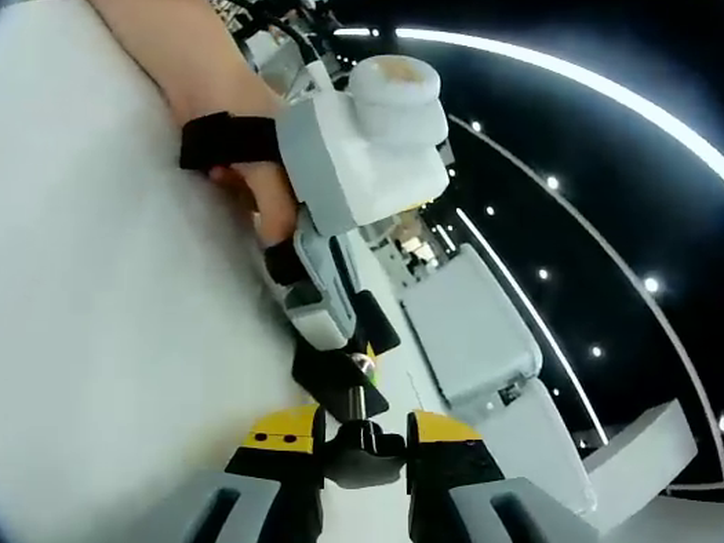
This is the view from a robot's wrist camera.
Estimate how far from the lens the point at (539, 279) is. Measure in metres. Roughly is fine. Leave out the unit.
4.20
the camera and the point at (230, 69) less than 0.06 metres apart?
No.
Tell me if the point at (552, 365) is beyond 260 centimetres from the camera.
Yes.
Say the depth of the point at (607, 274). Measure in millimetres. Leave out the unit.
2561
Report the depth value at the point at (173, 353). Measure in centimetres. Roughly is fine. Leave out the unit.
8
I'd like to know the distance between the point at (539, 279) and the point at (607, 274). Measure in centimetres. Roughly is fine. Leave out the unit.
164
